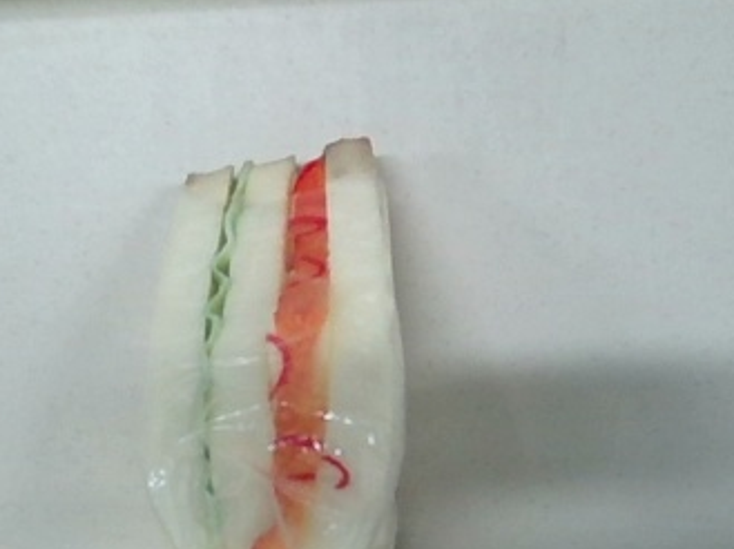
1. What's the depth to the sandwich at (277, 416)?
About 5.8 in.
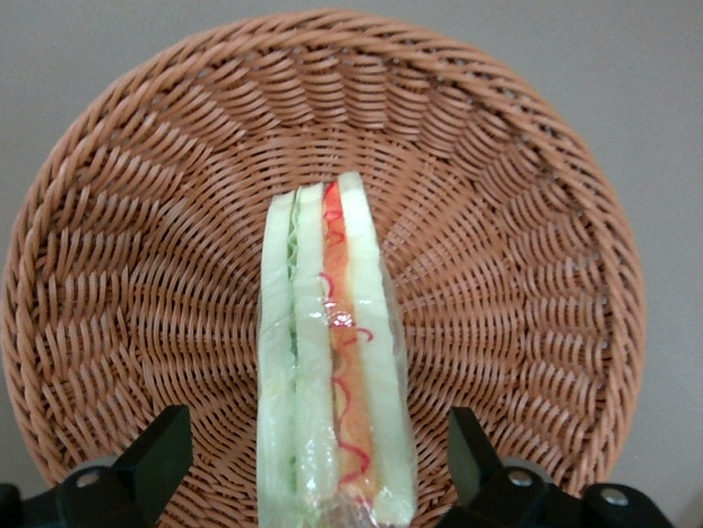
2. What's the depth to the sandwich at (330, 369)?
About 5.7 in.
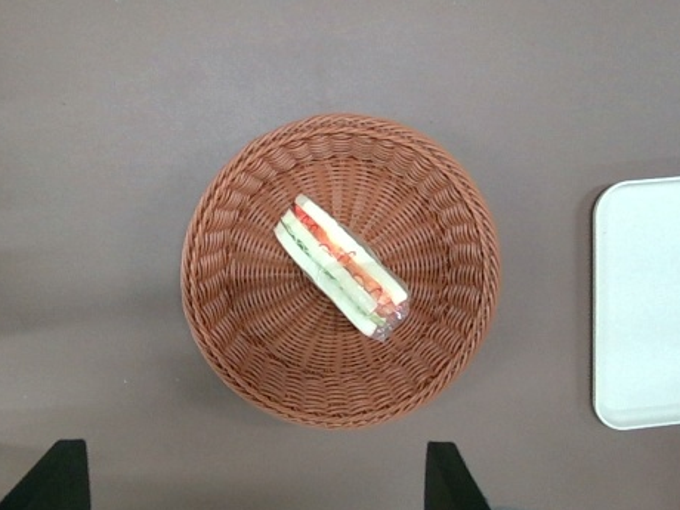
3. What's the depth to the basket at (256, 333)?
About 22.3 in.
